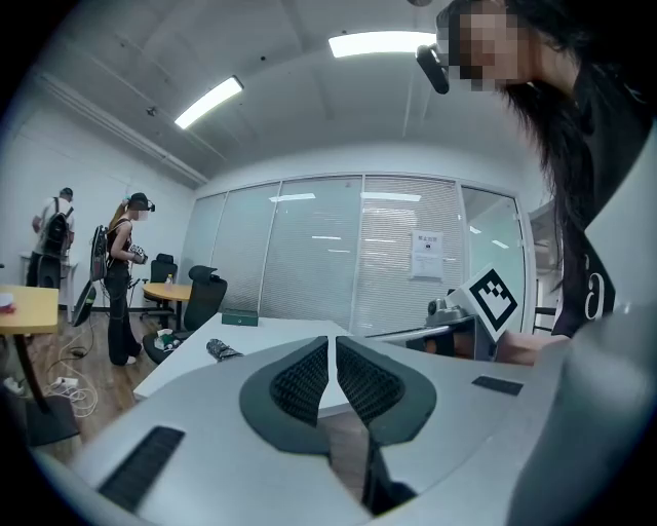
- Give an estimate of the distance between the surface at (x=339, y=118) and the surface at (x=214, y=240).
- Roughly 267.0 cm
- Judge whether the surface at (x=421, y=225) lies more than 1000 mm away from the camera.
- Yes
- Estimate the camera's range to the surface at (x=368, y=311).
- Roughly 140.5 cm
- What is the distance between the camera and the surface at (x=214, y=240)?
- Roughly 205.5 cm
